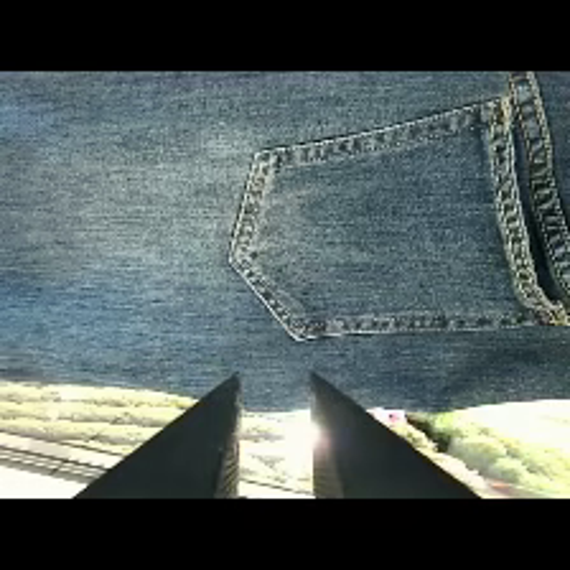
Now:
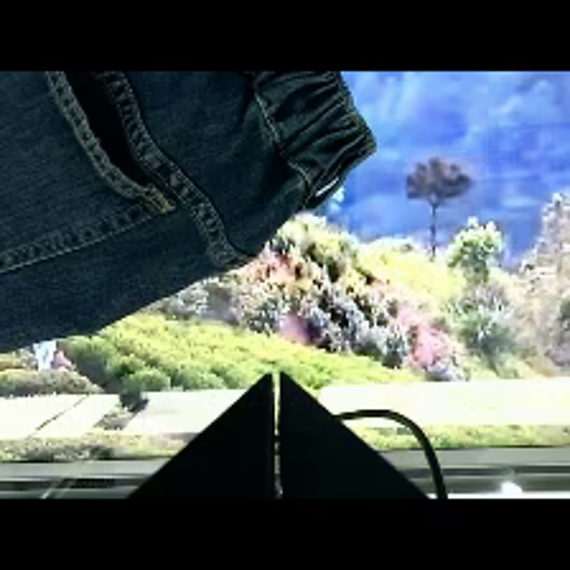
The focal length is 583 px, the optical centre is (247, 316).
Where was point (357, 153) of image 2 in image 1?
out of view
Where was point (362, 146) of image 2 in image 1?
out of view
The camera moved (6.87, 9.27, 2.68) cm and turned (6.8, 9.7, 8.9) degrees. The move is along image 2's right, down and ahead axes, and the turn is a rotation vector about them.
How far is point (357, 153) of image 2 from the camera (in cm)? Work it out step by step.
In image 1: out of view, so can't triangulate
Estimated depth ≈ 28.6 cm
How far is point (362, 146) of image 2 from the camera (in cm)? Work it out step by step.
In image 1: out of view, so can't triangulate
Estimated depth ≈ 28.4 cm
